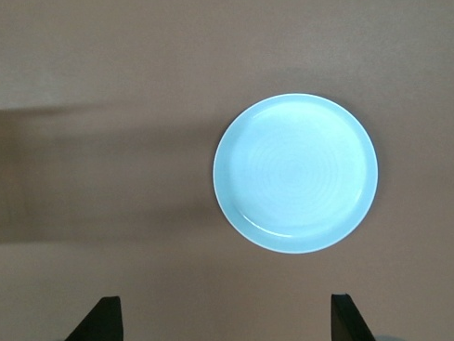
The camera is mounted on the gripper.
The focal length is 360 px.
In the gripper's forward direction, the gap from the tips to the plate at column 295, row 173 measures 258 mm.
Seen from the wrist camera, the plate at column 295, row 173 is offset from the fingertips by 66 mm right.
The up/down move of the end effector in its own frame that lines it up with the plate at column 295, row 173 is 28 mm up.
